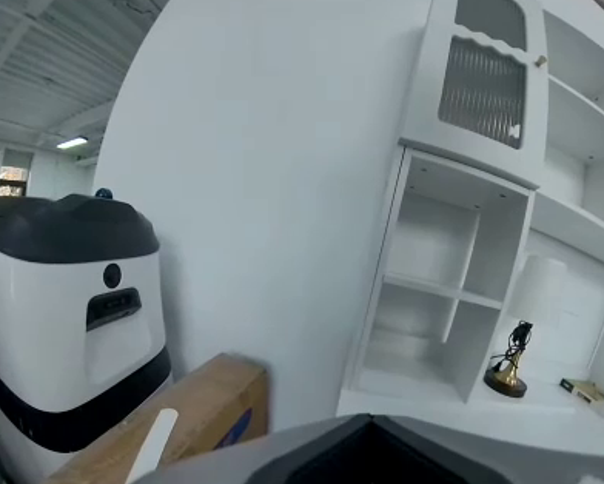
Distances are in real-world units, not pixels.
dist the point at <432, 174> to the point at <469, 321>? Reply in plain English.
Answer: Straight-line distance, the point at <432, 174> to the point at <469, 321>: 36 cm.
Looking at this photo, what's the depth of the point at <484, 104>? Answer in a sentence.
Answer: Measured from the camera, the point at <484, 104> is 36 cm away.
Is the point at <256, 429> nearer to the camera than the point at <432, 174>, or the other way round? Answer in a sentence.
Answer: When the point at <432, 174> and the point at <256, 429> are compared by distance to the camera, the closer is the point at <432, 174>.
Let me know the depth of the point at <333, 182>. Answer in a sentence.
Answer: From the lens, the point at <333, 182> is about 68 cm away.
